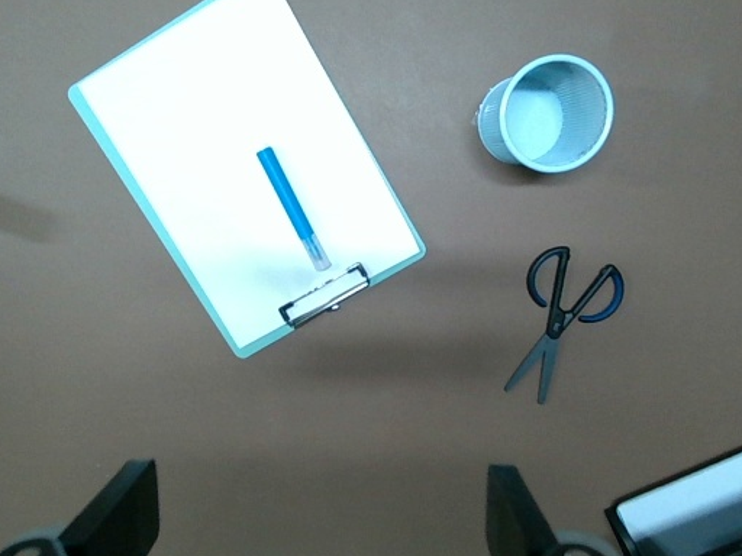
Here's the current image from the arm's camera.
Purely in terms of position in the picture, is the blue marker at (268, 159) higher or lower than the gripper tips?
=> Higher.
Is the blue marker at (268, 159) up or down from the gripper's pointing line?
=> Up.
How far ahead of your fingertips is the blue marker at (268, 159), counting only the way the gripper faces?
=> Roughly 38.0 centimetres.
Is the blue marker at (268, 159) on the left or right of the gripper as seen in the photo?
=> Left.
